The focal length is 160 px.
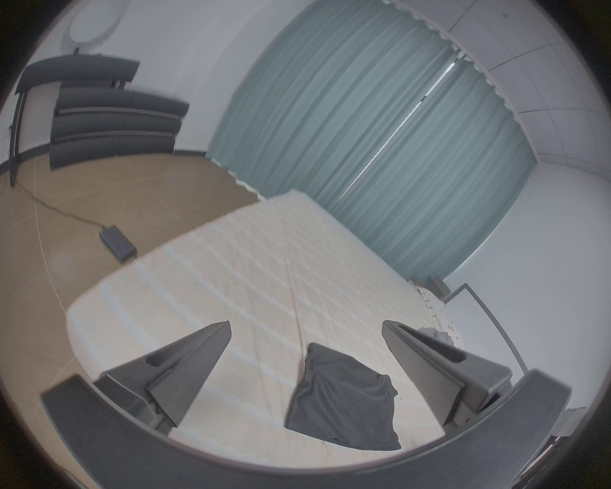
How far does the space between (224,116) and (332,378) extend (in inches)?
91.30

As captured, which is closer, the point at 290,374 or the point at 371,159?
the point at 290,374

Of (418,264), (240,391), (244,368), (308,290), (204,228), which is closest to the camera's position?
(240,391)

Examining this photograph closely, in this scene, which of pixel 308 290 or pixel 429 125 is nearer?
pixel 308 290

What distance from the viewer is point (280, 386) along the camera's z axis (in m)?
0.235

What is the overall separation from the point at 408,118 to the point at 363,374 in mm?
1870

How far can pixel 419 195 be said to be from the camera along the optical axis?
1387mm

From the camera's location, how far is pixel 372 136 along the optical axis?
1278mm

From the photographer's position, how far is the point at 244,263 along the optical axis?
406mm

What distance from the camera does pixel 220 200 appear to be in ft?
4.269

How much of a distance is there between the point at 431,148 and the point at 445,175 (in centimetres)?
30.6

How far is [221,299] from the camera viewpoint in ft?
0.975

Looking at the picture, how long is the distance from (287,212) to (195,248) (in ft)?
1.798

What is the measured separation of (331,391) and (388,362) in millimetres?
306

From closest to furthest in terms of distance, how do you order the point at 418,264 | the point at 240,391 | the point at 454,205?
the point at 240,391, the point at 454,205, the point at 418,264

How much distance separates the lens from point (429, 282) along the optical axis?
5.779ft

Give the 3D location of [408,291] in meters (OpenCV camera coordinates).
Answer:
(0.898, 0.400, 1.253)

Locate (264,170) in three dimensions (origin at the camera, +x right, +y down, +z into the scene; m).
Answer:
(-0.417, -0.781, 1.630)

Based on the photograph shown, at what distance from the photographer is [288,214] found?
821 millimetres

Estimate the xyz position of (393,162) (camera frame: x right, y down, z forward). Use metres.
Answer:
(0.836, -0.766, 1.331)

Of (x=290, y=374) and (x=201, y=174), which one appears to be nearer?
(x=290, y=374)

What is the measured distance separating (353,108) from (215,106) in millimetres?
1398

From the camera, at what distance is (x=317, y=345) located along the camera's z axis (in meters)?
0.335
